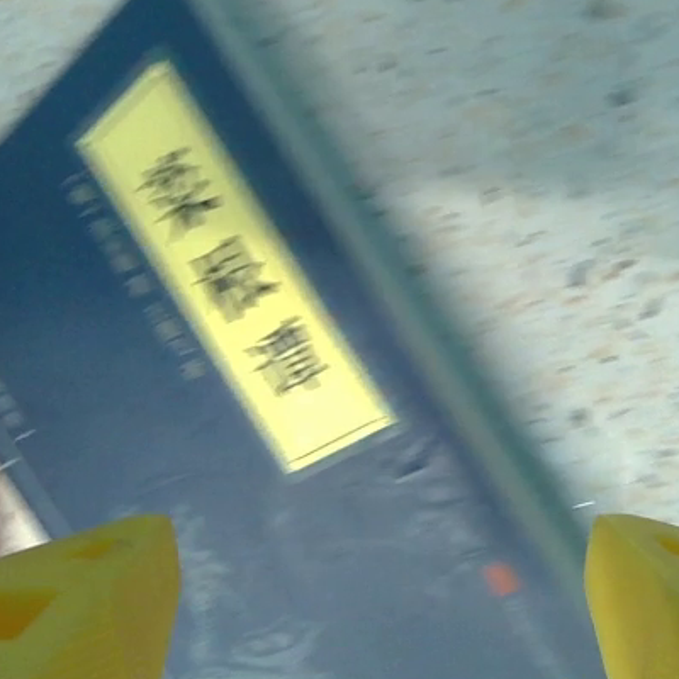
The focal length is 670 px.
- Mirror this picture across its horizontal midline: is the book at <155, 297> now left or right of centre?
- left
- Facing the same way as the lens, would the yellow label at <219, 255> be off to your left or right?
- left
